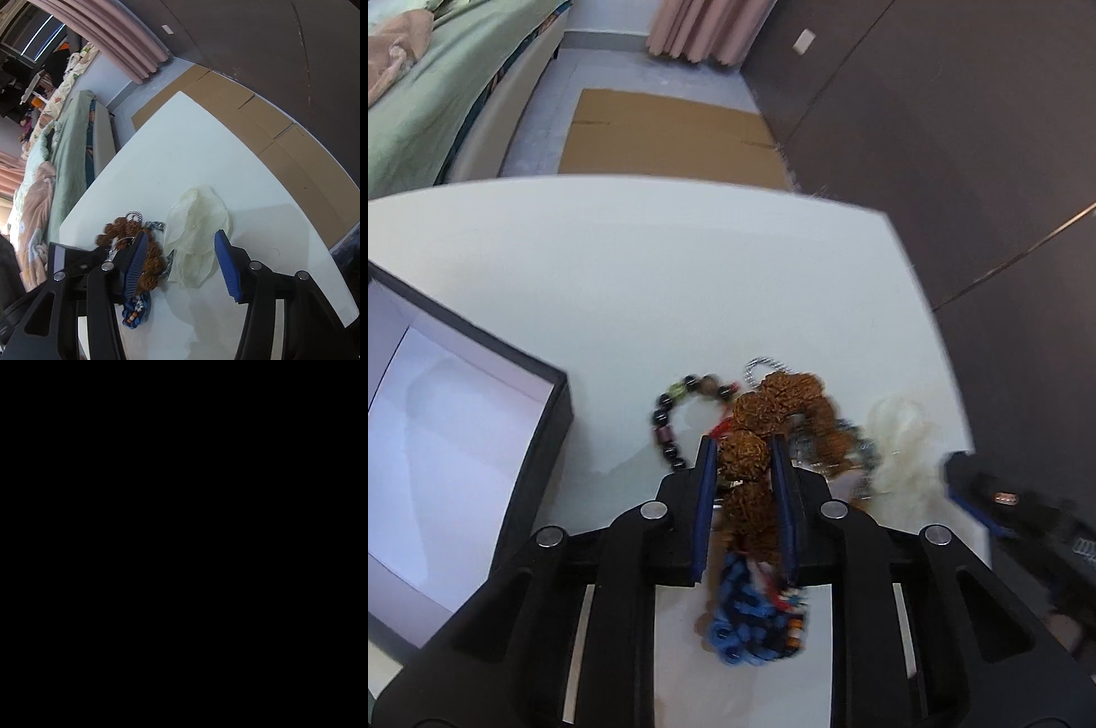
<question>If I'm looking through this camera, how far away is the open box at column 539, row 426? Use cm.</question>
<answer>Around 8.3 centimetres.</answer>
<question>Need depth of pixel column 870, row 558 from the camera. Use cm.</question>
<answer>Around 6.0 centimetres.</answer>
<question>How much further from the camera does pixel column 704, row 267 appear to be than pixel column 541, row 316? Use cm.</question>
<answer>Around 4.4 centimetres.</answer>
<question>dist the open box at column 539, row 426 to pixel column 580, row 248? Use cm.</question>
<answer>Around 11.7 centimetres.</answer>
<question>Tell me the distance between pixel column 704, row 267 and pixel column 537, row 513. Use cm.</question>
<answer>Around 15.3 centimetres.</answer>
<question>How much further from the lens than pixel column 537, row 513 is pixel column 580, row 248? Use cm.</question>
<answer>Around 4.7 centimetres.</answer>
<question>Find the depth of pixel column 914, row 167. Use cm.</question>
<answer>Around 58.2 centimetres.</answer>
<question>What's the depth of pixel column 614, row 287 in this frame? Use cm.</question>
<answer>Around 16.6 centimetres.</answer>
